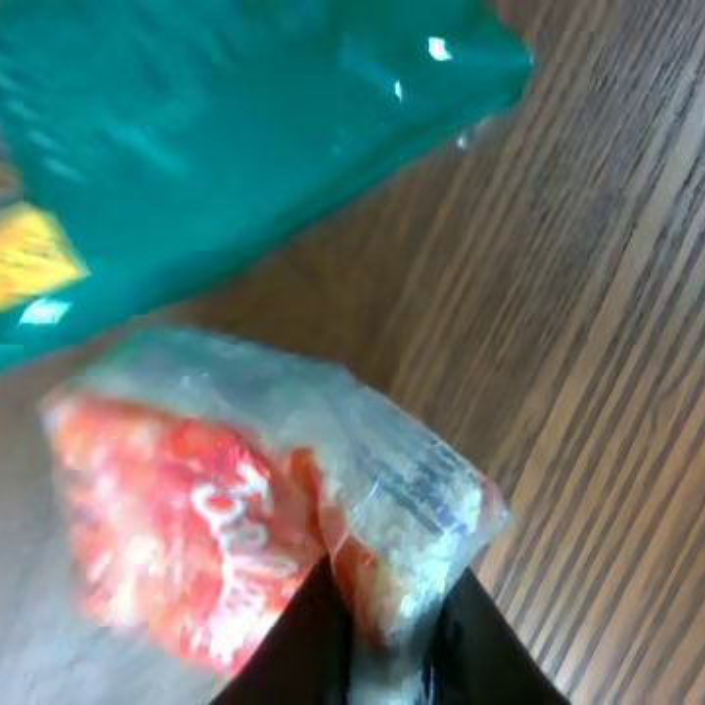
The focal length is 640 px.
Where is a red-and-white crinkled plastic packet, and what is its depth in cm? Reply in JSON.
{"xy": [249, 467], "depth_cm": 9.5}
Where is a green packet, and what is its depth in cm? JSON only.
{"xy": [100, 143], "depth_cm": 10.7}
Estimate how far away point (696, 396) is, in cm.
13.4
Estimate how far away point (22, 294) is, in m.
0.112
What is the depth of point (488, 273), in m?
0.127
